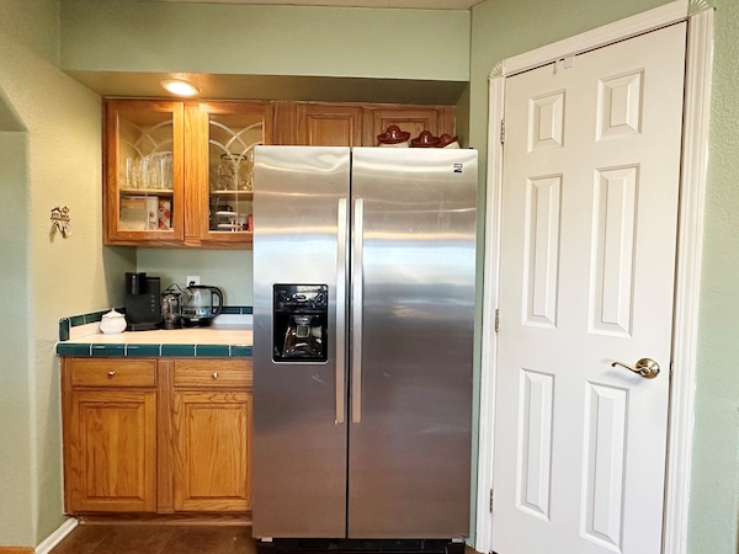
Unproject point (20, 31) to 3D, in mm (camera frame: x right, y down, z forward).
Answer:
(-1415, -995, 1751)

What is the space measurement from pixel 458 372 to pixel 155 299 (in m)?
1.74

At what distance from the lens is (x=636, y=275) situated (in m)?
1.45

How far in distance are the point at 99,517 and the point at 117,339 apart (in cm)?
89

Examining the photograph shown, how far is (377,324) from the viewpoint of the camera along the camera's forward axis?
5.79 feet

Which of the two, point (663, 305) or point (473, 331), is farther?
point (473, 331)

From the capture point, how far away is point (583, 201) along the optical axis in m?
1.56

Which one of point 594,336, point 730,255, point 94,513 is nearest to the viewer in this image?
point 730,255

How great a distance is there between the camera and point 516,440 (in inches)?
69.3

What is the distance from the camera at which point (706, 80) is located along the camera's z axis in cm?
132

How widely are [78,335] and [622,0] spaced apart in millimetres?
2722

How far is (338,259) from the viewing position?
1737 mm

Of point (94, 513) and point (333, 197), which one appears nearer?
point (333, 197)

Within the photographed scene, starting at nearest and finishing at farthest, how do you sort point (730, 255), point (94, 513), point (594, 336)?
point (730, 255) < point (594, 336) < point (94, 513)

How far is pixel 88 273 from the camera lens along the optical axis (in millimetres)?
2193

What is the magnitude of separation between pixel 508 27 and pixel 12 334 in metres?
2.49

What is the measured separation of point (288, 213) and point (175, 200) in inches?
34.8

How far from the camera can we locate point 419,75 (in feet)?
6.45

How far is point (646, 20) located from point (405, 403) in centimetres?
165

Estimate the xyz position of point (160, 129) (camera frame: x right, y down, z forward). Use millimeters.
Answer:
(-1127, -794, 2313)

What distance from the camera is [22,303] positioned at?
6.01 feet

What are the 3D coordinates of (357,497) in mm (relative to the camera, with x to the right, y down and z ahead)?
(-49, 950, 1805)

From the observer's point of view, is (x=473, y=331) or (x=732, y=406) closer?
(x=732, y=406)
